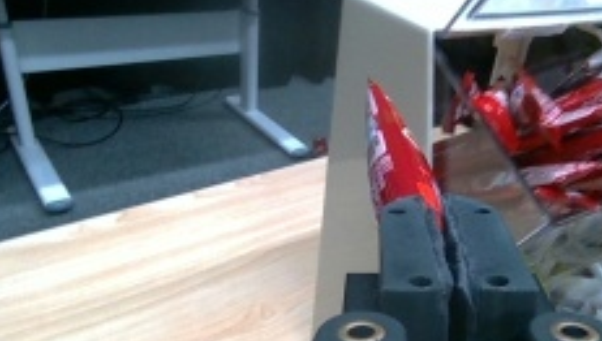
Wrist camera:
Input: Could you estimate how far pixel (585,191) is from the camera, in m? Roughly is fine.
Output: 0.21 m
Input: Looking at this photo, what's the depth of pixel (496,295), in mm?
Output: 73 mm
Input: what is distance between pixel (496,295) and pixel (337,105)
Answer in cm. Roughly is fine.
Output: 23 cm
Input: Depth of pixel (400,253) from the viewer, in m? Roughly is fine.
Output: 0.09 m
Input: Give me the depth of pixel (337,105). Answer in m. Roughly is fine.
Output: 0.30 m
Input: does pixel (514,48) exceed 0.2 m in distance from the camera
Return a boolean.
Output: true
